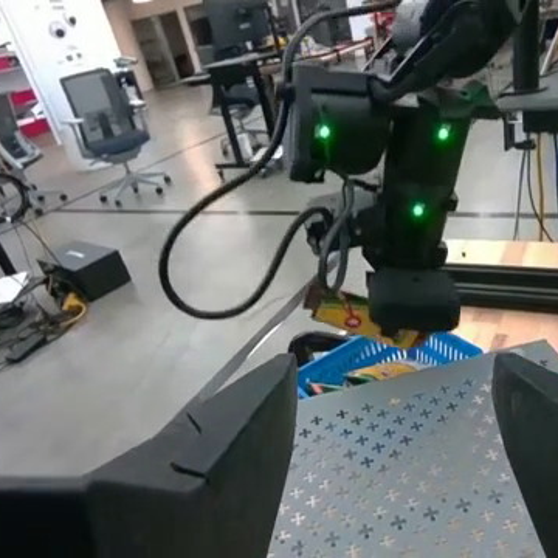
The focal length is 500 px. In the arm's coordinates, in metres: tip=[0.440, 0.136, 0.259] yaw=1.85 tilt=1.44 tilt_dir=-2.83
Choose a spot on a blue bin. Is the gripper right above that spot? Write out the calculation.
Blue bin: at (365, 354)
Going straight down, the gripper lands: below the picture
Error right in the picture ≈ -0.046 m
Error up in the picture ≈ 0.341 m
Picture right, in the arm's axes = (cos(yaw), sin(yaw)) = (cos(1.85), sin(1.85)) = (-0.276, 0.961)
Picture up, in the arm's axes = (-sin(yaw), cos(yaw)) = (-0.961, -0.276)
Move = error right × picture right + error up × picture up = -0.046 × (-0.276, 0.961) + 0.341 × (-0.961, -0.276) = (-0.315, -0.138) m
Goal = tip + move = (0.440, 0.136) + (-0.315, -0.138) = (0.125, -0.002) m
Length of the move = √((-0.315)² + (-0.138)²) = 0.344 m
Lined up (within 0.02 m)? 0.344 ≥ 0.02, so no
